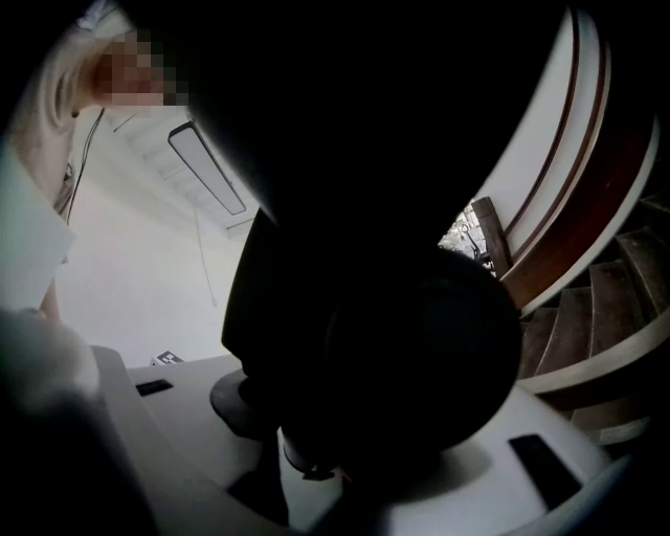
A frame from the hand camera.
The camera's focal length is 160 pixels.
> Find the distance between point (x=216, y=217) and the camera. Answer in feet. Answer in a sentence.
I'd say 6.8 ft.
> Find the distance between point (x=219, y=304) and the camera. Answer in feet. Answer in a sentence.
I'd say 5.2 ft.
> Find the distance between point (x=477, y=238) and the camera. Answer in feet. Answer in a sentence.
I'd say 8.6 ft.
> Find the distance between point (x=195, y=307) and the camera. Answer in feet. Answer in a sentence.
I'd say 3.8 ft.
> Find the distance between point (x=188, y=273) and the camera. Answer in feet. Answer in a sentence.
I'd say 4.0 ft.
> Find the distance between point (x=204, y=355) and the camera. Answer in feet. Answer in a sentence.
I'd say 3.3 ft.
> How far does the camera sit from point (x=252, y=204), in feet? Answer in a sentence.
It's 7.3 ft away.
